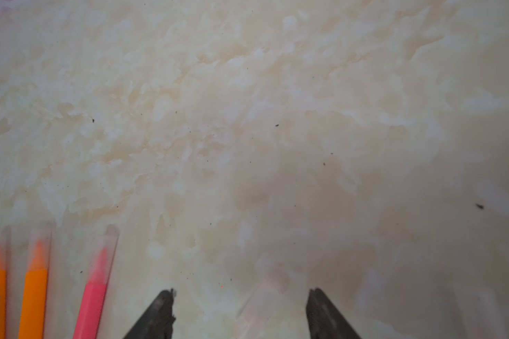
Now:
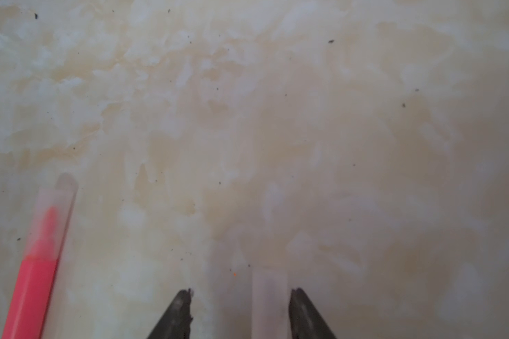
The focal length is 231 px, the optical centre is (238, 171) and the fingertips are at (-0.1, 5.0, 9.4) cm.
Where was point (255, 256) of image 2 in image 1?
[235, 273]
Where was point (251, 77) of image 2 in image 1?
[228, 152]
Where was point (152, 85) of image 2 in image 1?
[166, 161]
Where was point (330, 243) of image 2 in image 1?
[283, 260]
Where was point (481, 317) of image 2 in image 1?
[384, 306]
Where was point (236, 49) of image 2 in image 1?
[218, 134]
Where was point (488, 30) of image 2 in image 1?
[373, 111]
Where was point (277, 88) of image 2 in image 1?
[245, 158]
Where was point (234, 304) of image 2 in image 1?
[222, 308]
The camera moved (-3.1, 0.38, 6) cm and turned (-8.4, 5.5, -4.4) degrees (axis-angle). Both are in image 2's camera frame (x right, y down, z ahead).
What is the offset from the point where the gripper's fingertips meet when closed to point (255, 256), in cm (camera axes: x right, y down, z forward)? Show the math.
In image 1: (235, 273)
Lens distortion: small
Corrected for the turn = (235, 273) rotated by (8.4, -5.5, 4.4) degrees = (207, 234)
Shift in x = 207 - 255 = -48 px
Pixels from centre = 207 - 238 = -31 px
Depth = (focal length × move right - pixels from centre × move ahead) / shift = (231 × (-3.1) - (-31) × 6) / (-48) = (-716.1 - (-186)) / (-48) = -530.1 / (-48) = 11.0 cm
Right of the camera ≈ 0.8 cm
Down from the camera ≈ 3.8 cm
From the fingertips = (right, down, depth) - fingertips = (0.8, 3.8, 11.0) - (-0.1, 5.0, 9.4) = (0.9, -1.2, 1.6) cm
If I closed now, would that point be between the fingertips? no
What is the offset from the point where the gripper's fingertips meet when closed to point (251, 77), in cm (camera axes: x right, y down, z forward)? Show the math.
In image 1: (228, 152)
Lens distortion: small
Corrected for the turn = (228, 152) rotated by (8.4, -5.5, 4.4) degrees = (208, 115)
Shift in x = 208 - 251 = -43 px
Pixels from centre = 208 - 238 = -30 px
Depth = (focal length × move right - pixels from centre × move ahead) / shift = (231 × (-3.1) - (-30) × 6) / (-43) = (-716.1 - (-180)) / (-43) = -536.1 / (-43) = 12.5 cm
Right of the camera ≈ 0.7 cm
Down from the camera ≈ -4.8 cm
From the fingertips = (right, down, depth) - fingertips = (0.7, -4.8, 12.5) - (-0.1, 5.0, 9.4) = (0.8, -9.8, 3.1) cm
If I closed now, would that point be between the fingertips? no
